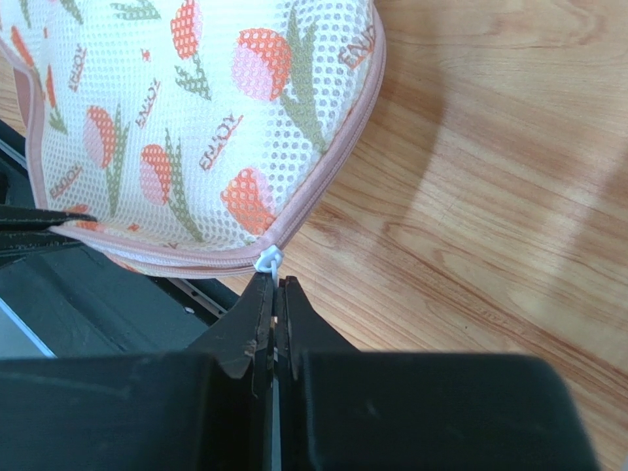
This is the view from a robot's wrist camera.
- How far into the scene is the point at [584, 172], counting from the camera? In inches, please.
- approx. 6.0 inches
- I'd like to know the distance between the point at [225, 290] and the point at [224, 283]. In inches, please.
- approx. 0.2 inches
- Which object has the greater depth, the point at [529, 86] or the point at [224, 283]?
- the point at [224, 283]
- I need to know if the point at [385, 105] is closer than 4 inches to the camera.
- nope
- From the camera's viewpoint, is the point at [476, 95] closer in than the point at [225, 290]?
- yep
- How far away from the viewer does the point at [331, 93] sit? In inches, please.
- approx. 5.3 inches
